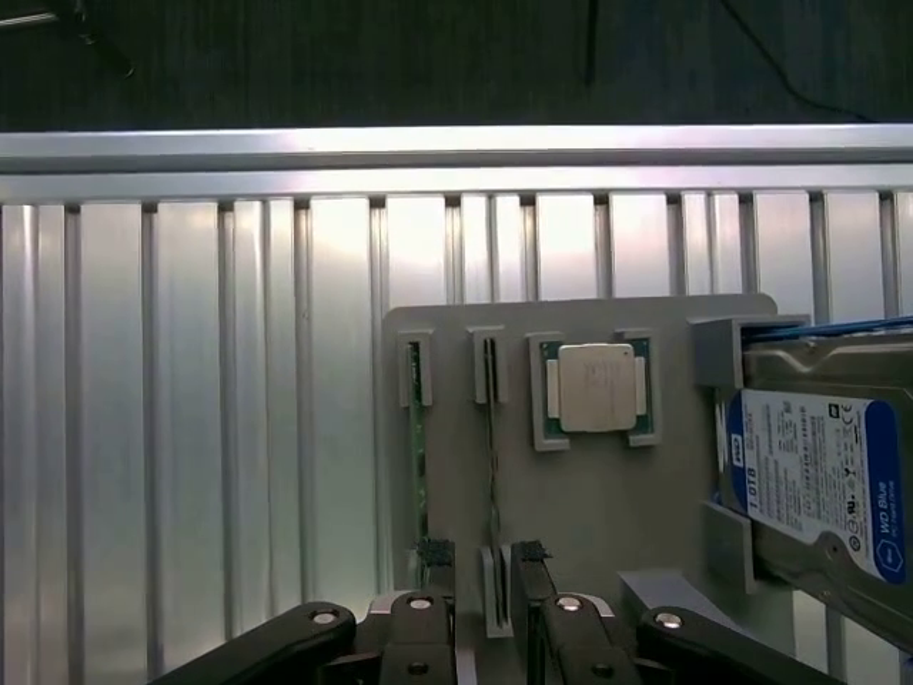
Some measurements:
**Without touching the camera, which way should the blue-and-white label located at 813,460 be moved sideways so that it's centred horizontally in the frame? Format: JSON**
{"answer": "left"}

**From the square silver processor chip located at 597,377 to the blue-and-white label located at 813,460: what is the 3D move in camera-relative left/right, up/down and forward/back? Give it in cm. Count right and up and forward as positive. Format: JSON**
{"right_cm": 6.7, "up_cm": -2.8, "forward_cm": -6.5}

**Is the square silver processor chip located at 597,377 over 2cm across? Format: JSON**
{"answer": true}

